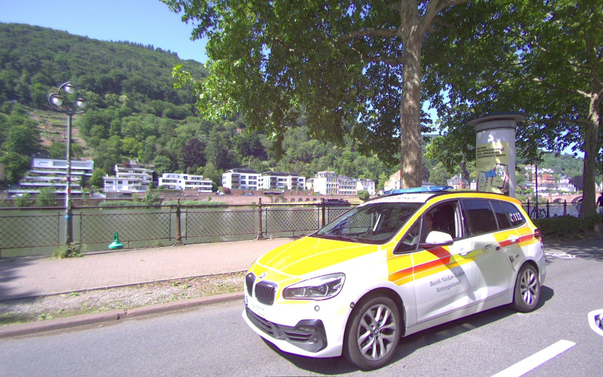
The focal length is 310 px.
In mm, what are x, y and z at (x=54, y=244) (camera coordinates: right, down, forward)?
(-5819, 1203, 7214)

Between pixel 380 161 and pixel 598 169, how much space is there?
29487 millimetres

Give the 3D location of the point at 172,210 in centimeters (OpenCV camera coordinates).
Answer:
(-369, 53, 869)

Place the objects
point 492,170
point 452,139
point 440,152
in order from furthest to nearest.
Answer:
1. point 440,152
2. point 452,139
3. point 492,170

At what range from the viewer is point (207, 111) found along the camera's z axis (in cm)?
805

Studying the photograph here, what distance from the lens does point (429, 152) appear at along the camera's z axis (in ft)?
72.8

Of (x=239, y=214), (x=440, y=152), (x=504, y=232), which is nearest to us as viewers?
(x=504, y=232)

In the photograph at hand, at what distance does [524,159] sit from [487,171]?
43.3 ft

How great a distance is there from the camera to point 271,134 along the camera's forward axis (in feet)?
31.9

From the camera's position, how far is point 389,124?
1773 cm

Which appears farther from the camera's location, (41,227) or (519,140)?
(519,140)

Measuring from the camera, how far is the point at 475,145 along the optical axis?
11.3m

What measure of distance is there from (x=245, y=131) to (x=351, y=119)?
368 centimetres

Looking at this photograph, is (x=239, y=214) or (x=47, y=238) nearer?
(x=47, y=238)

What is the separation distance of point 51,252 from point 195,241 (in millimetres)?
3296

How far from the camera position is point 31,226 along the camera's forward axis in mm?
7255

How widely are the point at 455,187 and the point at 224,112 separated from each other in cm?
580

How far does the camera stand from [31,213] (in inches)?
284

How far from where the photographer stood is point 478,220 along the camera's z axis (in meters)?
4.21

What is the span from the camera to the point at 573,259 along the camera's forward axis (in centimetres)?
745

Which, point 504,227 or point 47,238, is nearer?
point 504,227

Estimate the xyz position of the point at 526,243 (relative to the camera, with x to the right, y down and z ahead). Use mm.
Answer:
(3152, 709, 4375)

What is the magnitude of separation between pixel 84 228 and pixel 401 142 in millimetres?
8735
